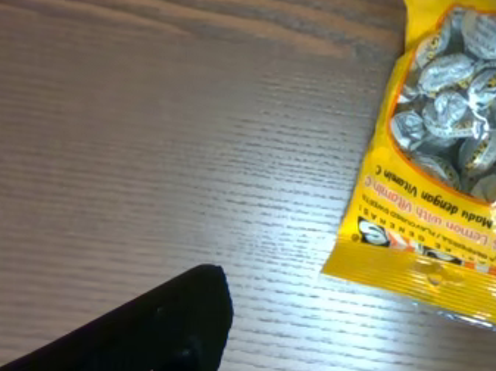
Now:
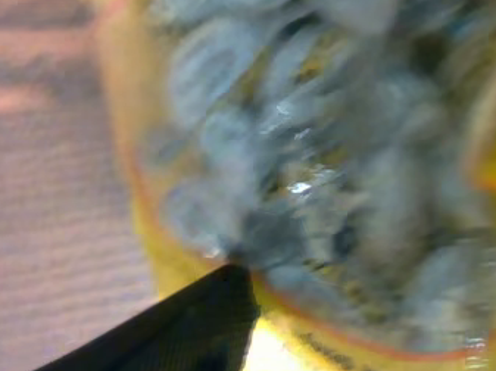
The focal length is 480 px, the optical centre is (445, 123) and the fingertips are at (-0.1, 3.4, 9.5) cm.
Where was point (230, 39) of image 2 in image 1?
[467, 64]
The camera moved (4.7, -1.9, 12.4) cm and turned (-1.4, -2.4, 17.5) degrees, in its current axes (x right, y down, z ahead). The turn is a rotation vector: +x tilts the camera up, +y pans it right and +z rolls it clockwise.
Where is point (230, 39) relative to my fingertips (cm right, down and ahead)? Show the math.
Same point in image 1: (467, 64)
Lens distortion: small
Corrected for the turn = (467, 64) rotated by (1.4, 2.4, -17.5) degrees = (466, 45)
Parallax in x = 466 − 230 = 236 px
Pixels from centre = 466 − 445 = 21 px
Depth = (focal length × move right − pixels from centre × move ahead) / parallax = (480 × 4.7 − 21 × 12.4) / 236 = (2256 − 260.4) / 236 = 1995.6 / 236 = 8.5 cm
Right of the camera = (x − centre x) × depth / focal length = (230 − 445) × 8.5 / 480 = -3.8 cm
Down from the camera = (y − centre y) × depth / focal length = (39 − 123) × 8.5 / 480 = -1.5 cm
Offset = (right, down, depth) − fingertips = (-3.8, -1.5, 8.5) − (-0.1, 3.4, 9.5) = (-3.7, -4.9, -1.0) cm
Between the fingers? no
